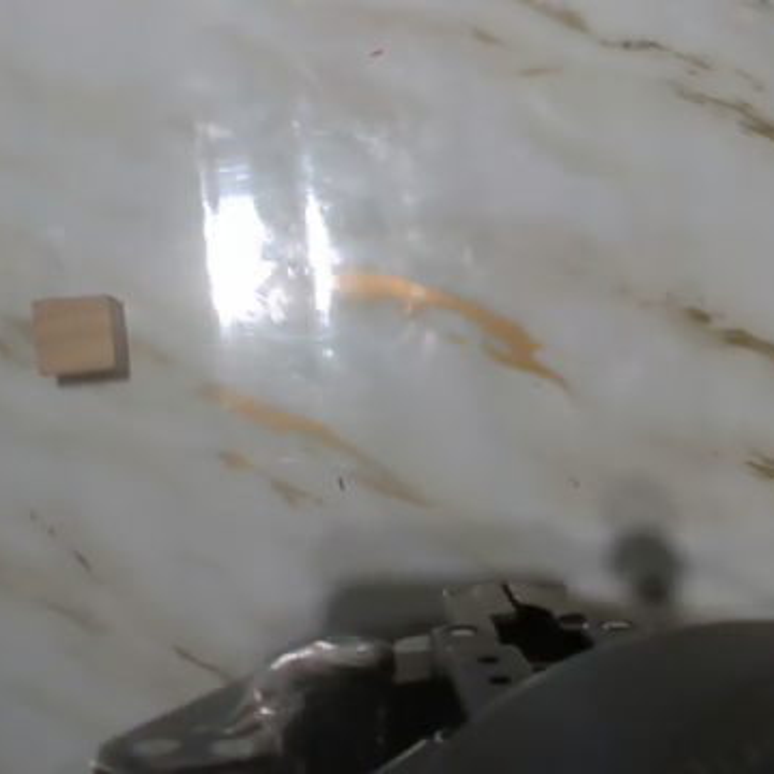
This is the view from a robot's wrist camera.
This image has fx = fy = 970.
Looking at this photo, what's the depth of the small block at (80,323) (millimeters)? 384 mm.
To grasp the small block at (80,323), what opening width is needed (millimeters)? 34 mm.
